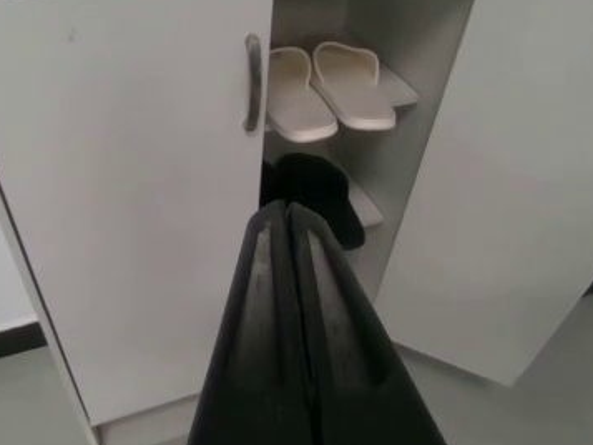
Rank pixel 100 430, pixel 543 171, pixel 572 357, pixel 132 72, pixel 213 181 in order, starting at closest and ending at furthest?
pixel 132 72 < pixel 213 181 < pixel 543 171 < pixel 100 430 < pixel 572 357

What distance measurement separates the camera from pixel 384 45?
846mm

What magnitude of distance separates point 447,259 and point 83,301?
54.5cm

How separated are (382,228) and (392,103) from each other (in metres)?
0.252

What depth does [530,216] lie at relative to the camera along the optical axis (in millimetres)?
770

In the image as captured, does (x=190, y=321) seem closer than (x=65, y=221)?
No

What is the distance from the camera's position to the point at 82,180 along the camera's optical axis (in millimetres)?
525

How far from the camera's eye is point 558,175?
72.2cm

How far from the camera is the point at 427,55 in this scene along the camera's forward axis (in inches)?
29.60

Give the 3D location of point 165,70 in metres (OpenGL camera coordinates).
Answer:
(-0.120, 0.138, -0.488)

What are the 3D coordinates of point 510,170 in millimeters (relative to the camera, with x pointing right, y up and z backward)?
(276, 68, -741)

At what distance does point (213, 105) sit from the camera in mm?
536

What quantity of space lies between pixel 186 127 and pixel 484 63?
36.5 cm

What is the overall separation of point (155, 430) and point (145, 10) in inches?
31.85

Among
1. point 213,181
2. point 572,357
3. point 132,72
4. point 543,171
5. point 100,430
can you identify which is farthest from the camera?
point 572,357

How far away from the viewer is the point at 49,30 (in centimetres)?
41.8

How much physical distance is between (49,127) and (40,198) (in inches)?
3.25

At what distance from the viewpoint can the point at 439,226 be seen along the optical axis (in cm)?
83.7

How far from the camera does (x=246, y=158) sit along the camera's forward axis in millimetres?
602

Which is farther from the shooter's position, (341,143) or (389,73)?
(341,143)

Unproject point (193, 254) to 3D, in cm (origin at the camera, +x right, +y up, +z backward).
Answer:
(-13.0, -4.0, -67.0)

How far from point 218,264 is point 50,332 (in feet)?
0.746
